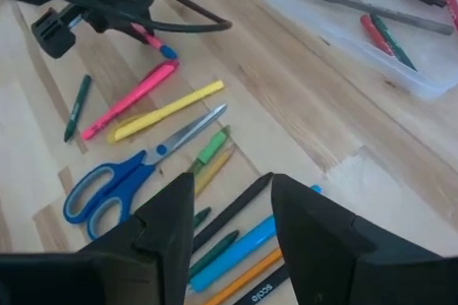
**From the camera's view, the orange pencil seen at (252, 276) is on which side of the teal pen seen at (87, 80): left or right?**
right

**Suppose you list the objects from nearest to farthest relative to the camera. Is the orange pencil seen at (252, 276) listed later than the teal pen seen at (87, 80)?**
no

**Which statement about distance from the camera is true: the teal pen seen at (87, 80) is nearer or the orange pencil seen at (252, 276) is nearer?**
the orange pencil is nearer

**One person says the teal pen seen at (87, 80) is left of the orange pencil seen at (252, 276) in the camera view; another says right. Which word did the correct person use: right or left?**
left

